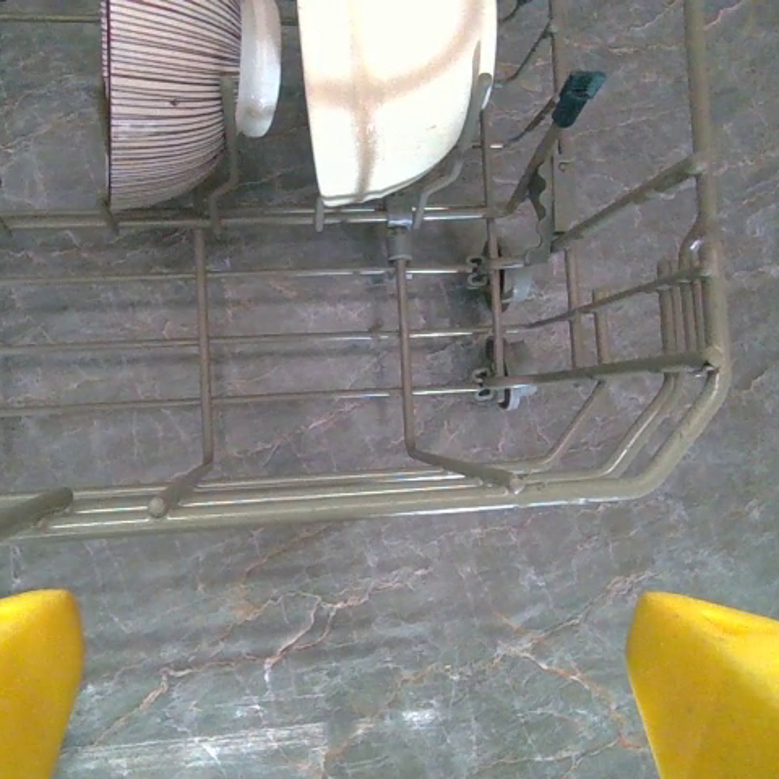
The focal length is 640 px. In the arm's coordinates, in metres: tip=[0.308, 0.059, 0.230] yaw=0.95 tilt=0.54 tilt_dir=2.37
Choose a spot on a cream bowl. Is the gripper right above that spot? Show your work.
Cream bowl: at (390, 81)
Going straight down, the gripper lands at: (315, 493)
Error right in the image ~ 0.018 m
Error up in the image ~ 0.135 m
Image right, in the arm's axes = (cos(yaw), sin(yaw)) = (cos(0.95), sin(0.95)) = (0.582, 0.813)
Image up, in the arm's axes = (-sin(yaw), cos(yaw)) = (-0.813, 0.582)
Move = error right * image right + error up * image up = 0.018 * (0.582, 0.813) + 0.135 * (-0.813, 0.582) = (-0.099, 0.093) m
New position = tip + move = (0.308, 0.059) + (-0.099, 0.093) = (0.209, 0.152) m
Length of the move = sqrt((-0.099)**2 + 0.093**2) = 0.136 m
Lined up (within 0.02 m)? 0.136 >= 0.02, so no
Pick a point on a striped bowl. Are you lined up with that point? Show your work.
Striped bowl: at (163, 98)
Going straight down, the gripper lands at: (315, 493)
Error right in the image ~ -0.051 m
Error up in the image ~ 0.130 m
Image right, in the arm's axes = (cos(yaw), sin(yaw)) = (cos(0.95), sin(0.95)) = (0.582, 0.813)
Image up, in the arm's axes = (-sin(yaw), cos(yaw)) = (-0.813, 0.582)
Move = error right * image right + error up * image up = -0.051 * (0.582, 0.813) + 0.130 * (-0.813, 0.582) = (-0.135, 0.034) m
New position = tip + move = (0.308, 0.059) + (-0.135, 0.034) = (0.173, 0.093) m
Length of the move = sqrt((-0.135)**2 + 0.034**2) = 0.139 m
Lined up (within 0.02 m)? 0.139 >= 0.02, so no
